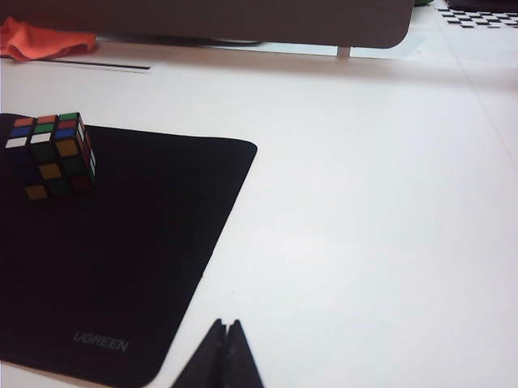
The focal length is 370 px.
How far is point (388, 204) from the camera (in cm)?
34.0
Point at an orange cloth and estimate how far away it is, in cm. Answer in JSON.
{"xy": [26, 42], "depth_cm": 66.9}
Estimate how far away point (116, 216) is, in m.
0.323
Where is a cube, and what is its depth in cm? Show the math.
Location: (49, 153)
Edge pixels: (43, 116), (58, 196)
Size in pixels = √((58 - 43)² + (196 - 116)²) = 81 px
Physical size ≈ 7.6 cm
Depth = focal length × physical size / size in pixels = 370 × 7.6 / 81 = 34.7 cm
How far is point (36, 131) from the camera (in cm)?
32.8
